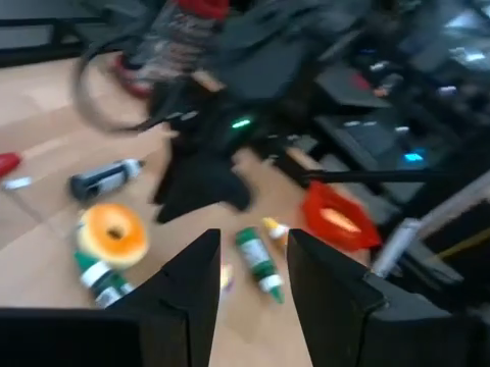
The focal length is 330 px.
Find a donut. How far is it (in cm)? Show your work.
Location: (111, 233)
Edge pixels: (81, 216), (145, 251)
Apparent span = √((145 - 81)² + (251 - 216)²) = 73 px
Actual span ≈ 8.1 cm
Depth = focal length · actual span / apparent span = 330 · 8.1 / 73 = 36.6 cm
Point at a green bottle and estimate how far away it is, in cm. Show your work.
Location: (250, 244)
Edge pixels: (243, 229), (281, 303)
Apparent span = √((281 - 243)² + (303 - 229)²) = 83 px
Actual span ≈ 11.8 cm
Depth = focal length · actual span / apparent span = 330 · 11.8 / 83 = 46.9 cm
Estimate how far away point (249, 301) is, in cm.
45.4
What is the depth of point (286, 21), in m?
0.247
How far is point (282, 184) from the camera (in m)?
0.734
